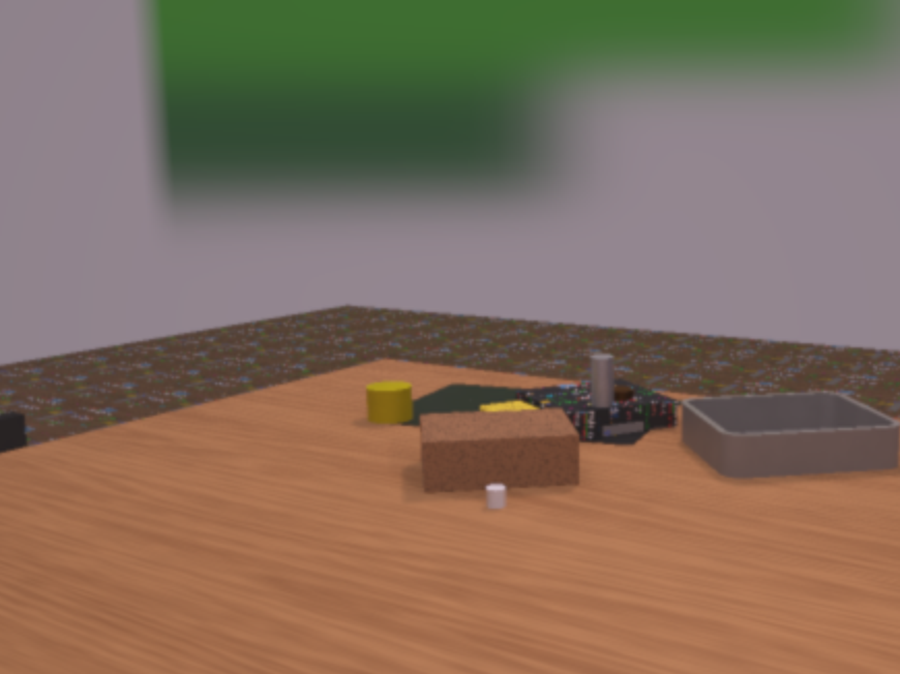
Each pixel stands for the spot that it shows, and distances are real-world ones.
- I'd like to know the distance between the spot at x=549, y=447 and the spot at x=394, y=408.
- 13 in.
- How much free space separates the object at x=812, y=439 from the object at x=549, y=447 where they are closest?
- 6 in.
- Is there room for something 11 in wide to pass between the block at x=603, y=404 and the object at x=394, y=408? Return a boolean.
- False
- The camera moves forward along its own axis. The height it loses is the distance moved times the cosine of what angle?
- 81 degrees.
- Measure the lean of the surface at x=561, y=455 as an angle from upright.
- 0 degrees.
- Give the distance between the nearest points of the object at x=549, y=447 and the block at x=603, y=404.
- 2 in.
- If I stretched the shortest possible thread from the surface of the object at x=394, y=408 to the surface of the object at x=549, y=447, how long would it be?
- 7 in.
